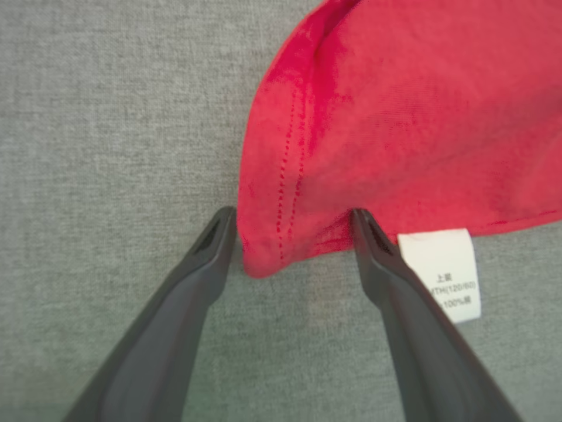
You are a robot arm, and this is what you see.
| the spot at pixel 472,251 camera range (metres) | 0.11 |
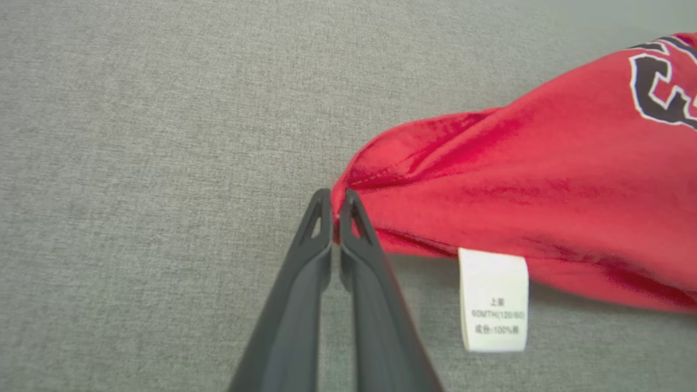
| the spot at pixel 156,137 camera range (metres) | 0.15 |
